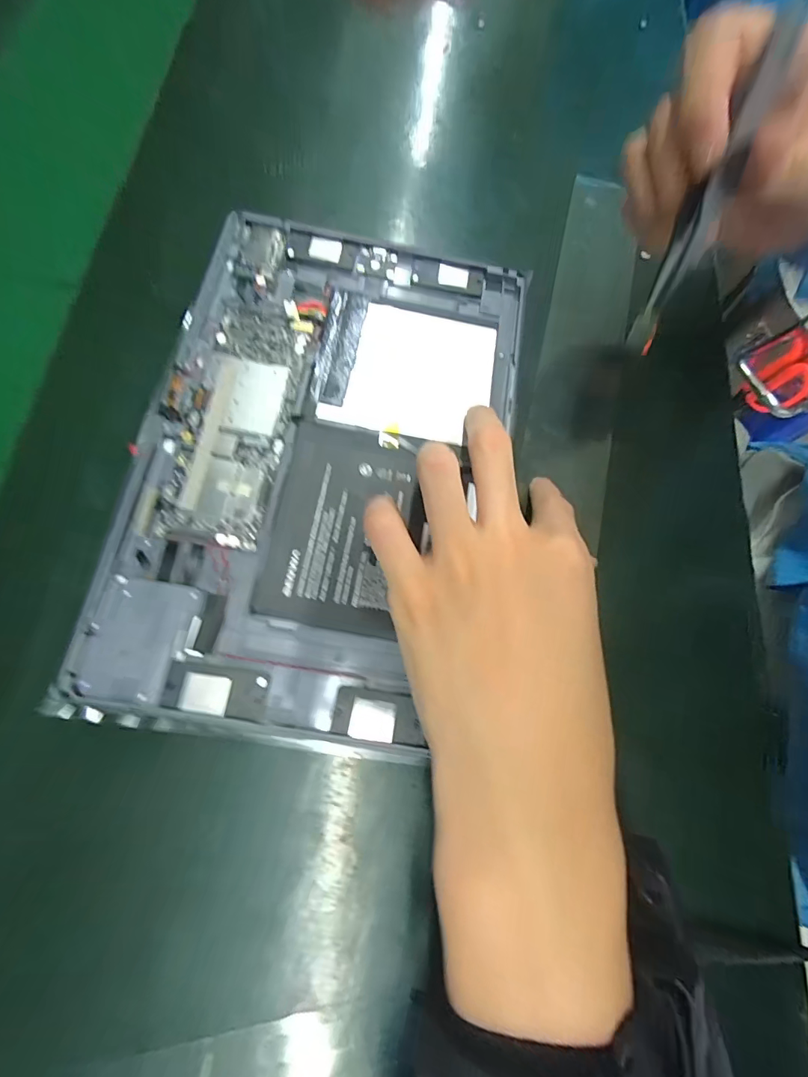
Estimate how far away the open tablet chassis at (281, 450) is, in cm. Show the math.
Edges: (358, 238), (222, 735)
Real size ≈ 24.6 cm
Apparent size = sqrt((358 - 222)^2 + (735 - 238)^2) = 515 px
Focal length ≈ 460 px
Distance = focal length * real size / apparent size = 460 * 24.6 / 515 = 22.0 cm
